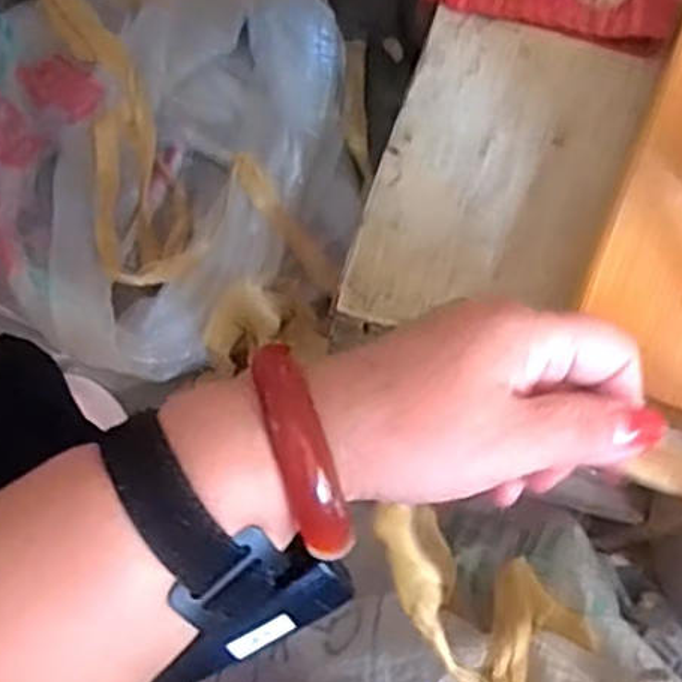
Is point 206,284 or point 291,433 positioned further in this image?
point 206,284

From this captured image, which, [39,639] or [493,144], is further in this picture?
[493,144]

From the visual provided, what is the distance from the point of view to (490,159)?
0.41 meters

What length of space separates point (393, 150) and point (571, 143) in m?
0.08

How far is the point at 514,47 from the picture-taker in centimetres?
43.3

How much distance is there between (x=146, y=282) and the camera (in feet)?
2.63

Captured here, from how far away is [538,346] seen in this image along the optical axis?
0.28m

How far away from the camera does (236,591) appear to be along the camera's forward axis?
0.28 m

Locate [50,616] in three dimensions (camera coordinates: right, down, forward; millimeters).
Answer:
(-86, 81, 260)

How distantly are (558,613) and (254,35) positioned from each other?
612mm

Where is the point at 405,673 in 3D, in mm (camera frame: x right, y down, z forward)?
(38, 197, 524)

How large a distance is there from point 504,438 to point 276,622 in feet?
0.38

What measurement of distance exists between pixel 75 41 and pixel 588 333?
29.93 inches

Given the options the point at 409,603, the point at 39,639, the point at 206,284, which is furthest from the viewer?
the point at 206,284

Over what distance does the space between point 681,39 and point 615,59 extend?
0.102 feet

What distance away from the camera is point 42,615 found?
25.9 cm

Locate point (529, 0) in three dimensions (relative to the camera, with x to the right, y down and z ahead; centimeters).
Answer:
(8.7, -15.7, 43.5)

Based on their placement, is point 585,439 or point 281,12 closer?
point 585,439

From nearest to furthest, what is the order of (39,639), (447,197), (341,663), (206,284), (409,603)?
(39,639)
(447,197)
(409,603)
(341,663)
(206,284)

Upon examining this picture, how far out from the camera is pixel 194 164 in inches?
35.88

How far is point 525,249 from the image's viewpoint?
400 mm

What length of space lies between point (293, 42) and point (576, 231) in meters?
0.56

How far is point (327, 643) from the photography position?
563 mm
